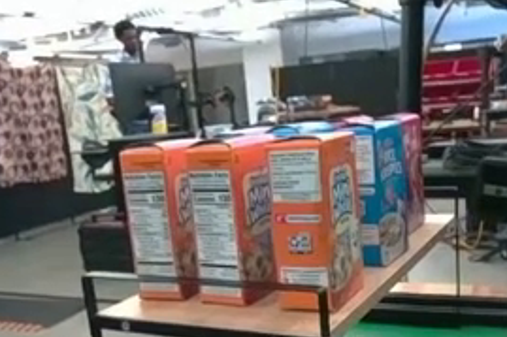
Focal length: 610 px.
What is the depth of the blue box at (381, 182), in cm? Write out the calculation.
Actual size ~ 12.4 cm
Edges: (374, 123), (391, 261)
Size in pixels = sqrt((391 - 374)**2 + (261 - 123)**2) = 139 px
Distance = focal length * actual size / size in pixels = 610 * 12.4 / 139 = 54.4 cm
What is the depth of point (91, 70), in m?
5.631
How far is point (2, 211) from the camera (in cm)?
541.3
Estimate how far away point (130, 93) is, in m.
4.182
